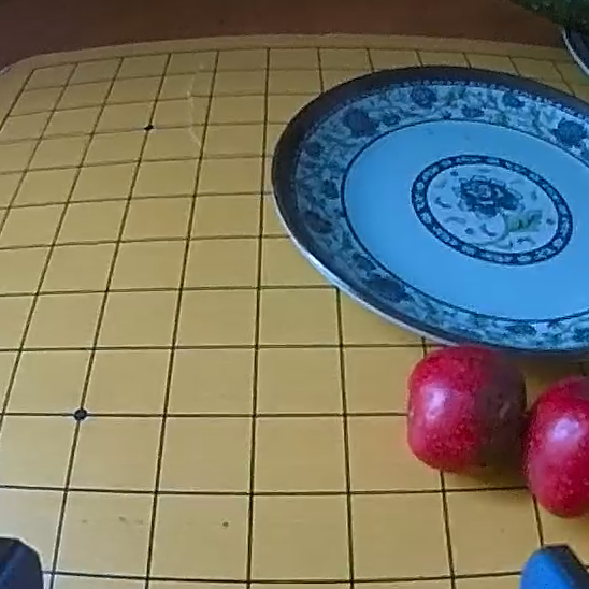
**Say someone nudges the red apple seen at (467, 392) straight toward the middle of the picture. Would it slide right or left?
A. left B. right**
A.

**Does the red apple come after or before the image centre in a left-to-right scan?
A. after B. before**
A.

